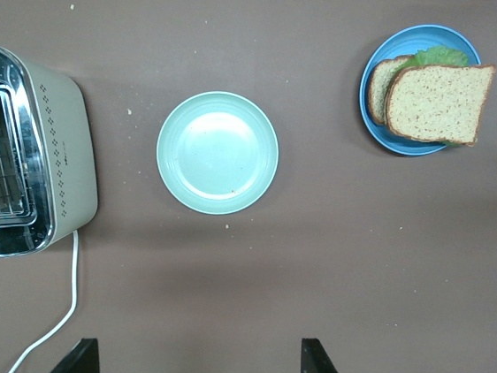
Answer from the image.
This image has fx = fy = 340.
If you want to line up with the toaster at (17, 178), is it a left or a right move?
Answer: Hmm, left.
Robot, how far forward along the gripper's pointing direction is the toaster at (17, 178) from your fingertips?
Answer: 0.255 m.
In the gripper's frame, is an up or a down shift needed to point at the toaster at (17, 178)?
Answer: It's up in the gripper's frame.
